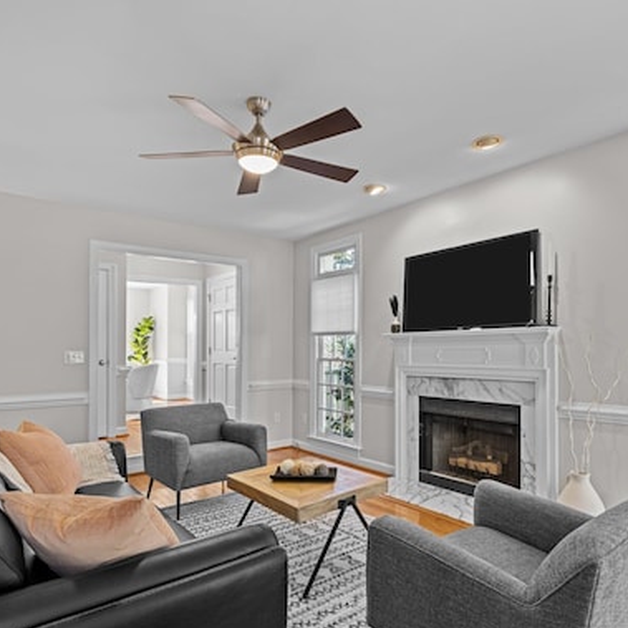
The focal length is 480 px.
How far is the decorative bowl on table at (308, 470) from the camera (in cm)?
276.4
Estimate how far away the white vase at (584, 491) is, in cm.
299.2
